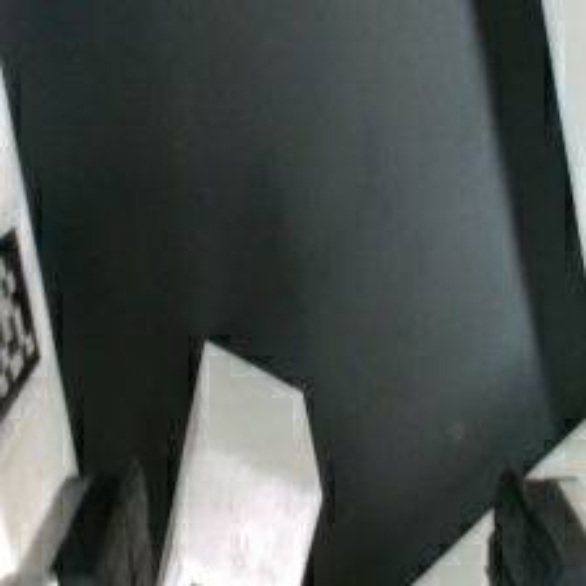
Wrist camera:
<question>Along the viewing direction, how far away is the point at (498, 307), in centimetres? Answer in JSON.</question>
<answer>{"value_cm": 12.6}</answer>
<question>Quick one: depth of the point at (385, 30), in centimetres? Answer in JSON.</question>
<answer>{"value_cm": 10.8}</answer>
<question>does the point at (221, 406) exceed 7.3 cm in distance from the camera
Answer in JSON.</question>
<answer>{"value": true}</answer>
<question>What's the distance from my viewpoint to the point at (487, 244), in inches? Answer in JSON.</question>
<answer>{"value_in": 4.8}</answer>
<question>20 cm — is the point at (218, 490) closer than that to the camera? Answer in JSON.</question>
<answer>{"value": true}</answer>
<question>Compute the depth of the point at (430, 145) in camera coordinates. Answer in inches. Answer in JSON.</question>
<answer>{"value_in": 4.5}</answer>
